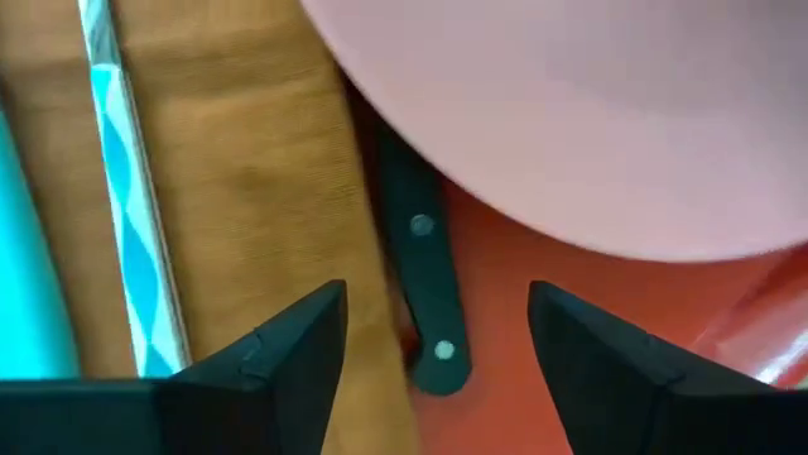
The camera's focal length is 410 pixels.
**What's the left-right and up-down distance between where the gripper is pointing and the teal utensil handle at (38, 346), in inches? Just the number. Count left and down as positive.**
4.4, 0.5

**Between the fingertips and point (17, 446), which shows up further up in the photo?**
the fingertips

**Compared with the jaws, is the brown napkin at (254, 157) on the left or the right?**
left

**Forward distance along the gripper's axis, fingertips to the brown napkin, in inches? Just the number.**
0.4

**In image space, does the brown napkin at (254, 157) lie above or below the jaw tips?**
above

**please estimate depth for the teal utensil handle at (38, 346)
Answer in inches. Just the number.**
4.4

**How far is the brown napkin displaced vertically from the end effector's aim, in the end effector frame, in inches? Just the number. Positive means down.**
-1.5

